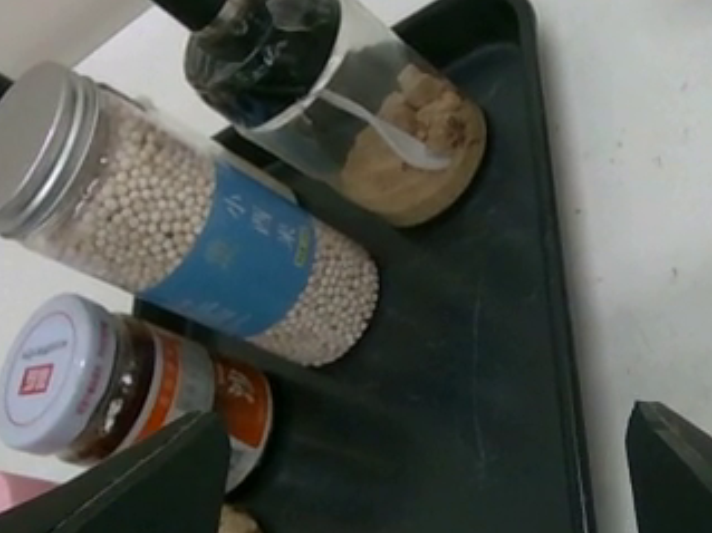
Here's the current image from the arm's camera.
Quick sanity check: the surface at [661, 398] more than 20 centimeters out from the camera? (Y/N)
Y
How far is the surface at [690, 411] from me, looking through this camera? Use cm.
Approximately 25.7 centimeters.
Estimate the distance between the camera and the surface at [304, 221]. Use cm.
Roughly 34.9 centimeters from the viewpoint.
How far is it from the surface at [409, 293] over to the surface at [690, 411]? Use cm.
Approximately 13.4 centimeters.
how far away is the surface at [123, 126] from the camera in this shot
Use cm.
It's about 29.4 centimeters away.
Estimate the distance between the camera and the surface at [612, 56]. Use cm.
The surface at [612, 56] sits about 33.5 centimeters away.
